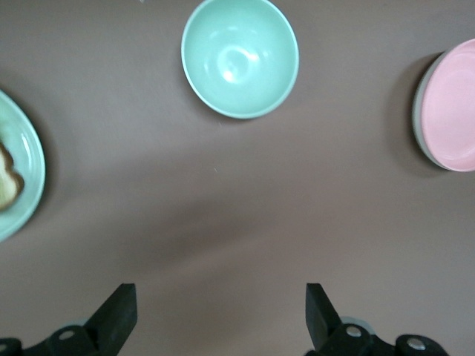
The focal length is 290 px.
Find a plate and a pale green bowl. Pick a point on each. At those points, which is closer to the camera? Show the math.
Plate: pixel (444, 101), depth ≈ 45.2 cm
Pale green bowl: pixel (240, 48), depth ≈ 36.0 cm
Comparison: 36.0 < 45.2
Closer to the camera: pale green bowl
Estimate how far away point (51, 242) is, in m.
0.359
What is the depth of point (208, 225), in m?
0.403
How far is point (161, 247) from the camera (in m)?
0.393
